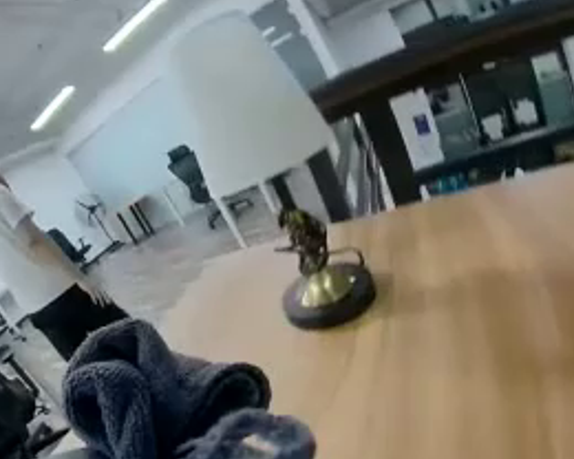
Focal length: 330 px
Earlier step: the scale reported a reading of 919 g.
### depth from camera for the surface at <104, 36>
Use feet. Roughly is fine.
14 feet

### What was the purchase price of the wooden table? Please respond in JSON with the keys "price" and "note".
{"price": null, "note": "The price cannot be determined from the photo."}

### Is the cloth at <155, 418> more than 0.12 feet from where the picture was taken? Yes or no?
yes

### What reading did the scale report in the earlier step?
The scale reported a reading of 919 g.

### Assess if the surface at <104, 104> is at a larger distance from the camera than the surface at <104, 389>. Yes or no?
yes

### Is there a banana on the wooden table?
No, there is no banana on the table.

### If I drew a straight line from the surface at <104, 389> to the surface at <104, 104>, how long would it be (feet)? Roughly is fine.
19 feet

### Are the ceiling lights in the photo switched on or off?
Switched on.

